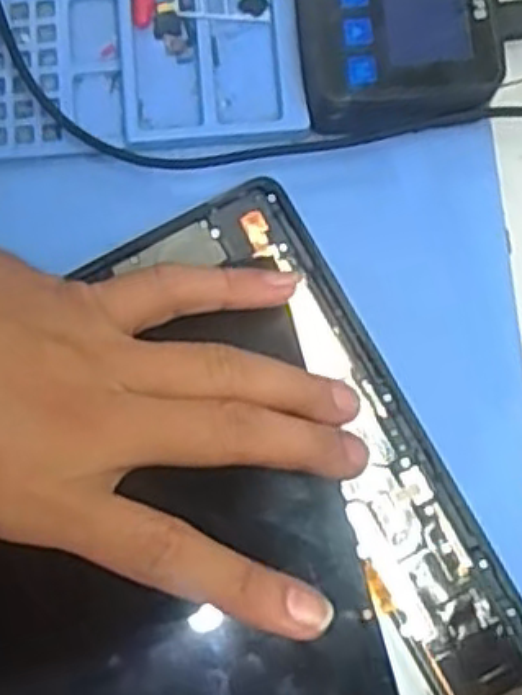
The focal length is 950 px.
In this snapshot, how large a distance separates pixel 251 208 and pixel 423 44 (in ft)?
0.277

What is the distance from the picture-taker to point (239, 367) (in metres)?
0.301

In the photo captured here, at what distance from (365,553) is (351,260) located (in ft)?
0.358

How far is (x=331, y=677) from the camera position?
0.320m

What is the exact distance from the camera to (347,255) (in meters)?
0.368

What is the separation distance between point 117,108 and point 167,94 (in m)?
0.021

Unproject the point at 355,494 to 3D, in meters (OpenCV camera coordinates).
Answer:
(0.033, 0.052, 0.344)

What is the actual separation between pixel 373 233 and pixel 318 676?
162mm

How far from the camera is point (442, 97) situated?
34.8 cm

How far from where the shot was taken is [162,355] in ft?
0.977

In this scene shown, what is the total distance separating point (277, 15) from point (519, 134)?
0.343 feet

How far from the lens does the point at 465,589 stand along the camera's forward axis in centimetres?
34.1

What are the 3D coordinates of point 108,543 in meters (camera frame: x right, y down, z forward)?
(-0.043, 0.055, 0.266)

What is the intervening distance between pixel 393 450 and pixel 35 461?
5.40 inches

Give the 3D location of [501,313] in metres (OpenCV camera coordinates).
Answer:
(0.092, -0.013, 0.375)

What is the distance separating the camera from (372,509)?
34.4cm

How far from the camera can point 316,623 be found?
0.879 ft

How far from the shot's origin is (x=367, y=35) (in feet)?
1.142
